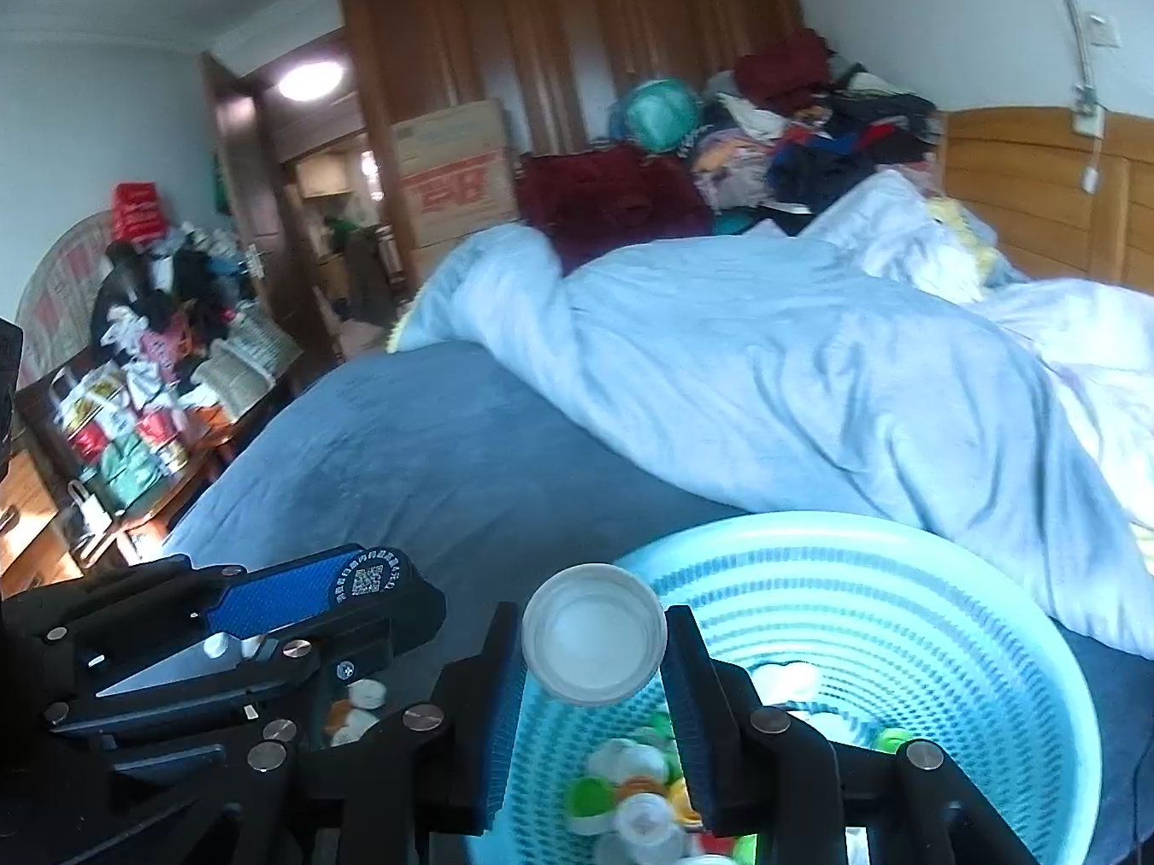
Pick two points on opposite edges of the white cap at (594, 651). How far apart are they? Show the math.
Real size ≈ 3.2 cm
Edge pixels: (594, 563), (594, 705)
Size in pixels = 705 − 563 = 142 px
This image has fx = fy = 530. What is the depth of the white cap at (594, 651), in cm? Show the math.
Depth = focal length × real size / size in pixels = 530 × 3.2 / 142 = 11.9 cm
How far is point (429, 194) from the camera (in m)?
1.59
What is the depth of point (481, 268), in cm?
112.0
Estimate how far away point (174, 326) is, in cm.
140.7
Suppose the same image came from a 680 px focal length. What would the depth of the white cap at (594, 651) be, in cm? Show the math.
Depth = focal length × real size / size in pixels = 680 × 3.2 / 142 = 15.3 cm
